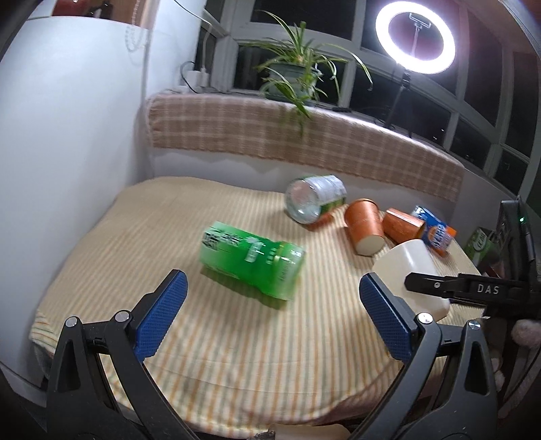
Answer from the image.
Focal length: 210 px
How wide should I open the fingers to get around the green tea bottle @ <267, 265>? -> around 54 millimetres
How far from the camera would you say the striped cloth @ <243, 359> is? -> around 165 millimetres
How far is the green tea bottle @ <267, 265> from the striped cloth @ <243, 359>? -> around 103 millimetres
